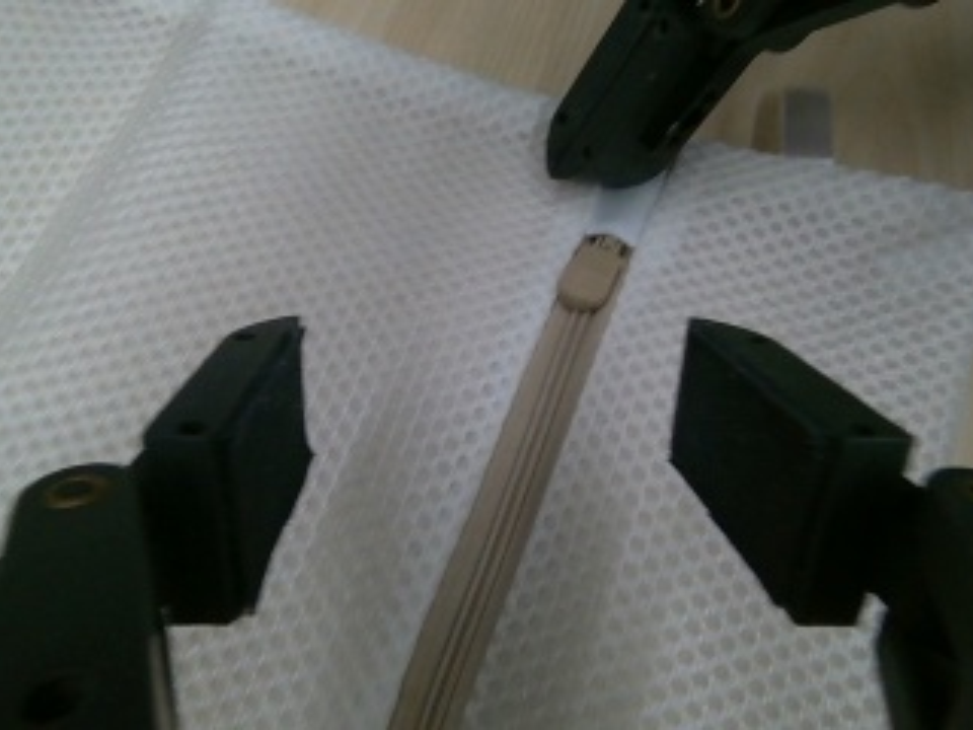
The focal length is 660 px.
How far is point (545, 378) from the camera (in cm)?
14.0
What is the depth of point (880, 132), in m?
0.169
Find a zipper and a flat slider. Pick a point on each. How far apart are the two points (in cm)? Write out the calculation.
Zipper: pixel (518, 488), depth ≈ 13.1 cm
Flat slider: pixel (591, 275), depth ≈ 14.9 cm
Difference in the image plane ≈ 4.8 cm
Depth difference = 14.9 - 13.1 = 1.8 cm
Distance = √(difference in the image plane² + depth difference²) = √(4.8² + 1.8²) = 5.1 cm
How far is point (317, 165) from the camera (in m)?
0.155
